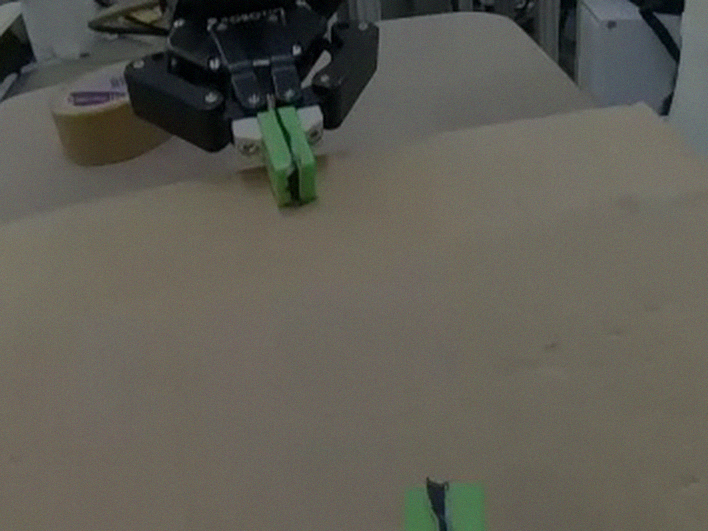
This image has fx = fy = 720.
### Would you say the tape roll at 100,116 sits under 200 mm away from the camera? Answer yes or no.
no

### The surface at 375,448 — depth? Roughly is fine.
Estimated at 192 mm.

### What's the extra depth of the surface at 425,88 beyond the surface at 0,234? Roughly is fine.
300 mm farther.

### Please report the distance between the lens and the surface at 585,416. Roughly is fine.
Its depth is about 192 mm.

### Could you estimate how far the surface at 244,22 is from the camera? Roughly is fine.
Roughly 344 mm.

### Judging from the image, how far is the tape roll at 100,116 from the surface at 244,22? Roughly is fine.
Roughly 258 mm in a straight line.

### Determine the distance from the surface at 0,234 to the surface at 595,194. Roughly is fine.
Around 270 mm.

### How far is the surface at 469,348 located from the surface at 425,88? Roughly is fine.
That's roughly 445 mm.

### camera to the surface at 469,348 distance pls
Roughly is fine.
Roughly 213 mm.

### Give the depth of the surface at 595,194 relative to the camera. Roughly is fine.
Close to 285 mm.

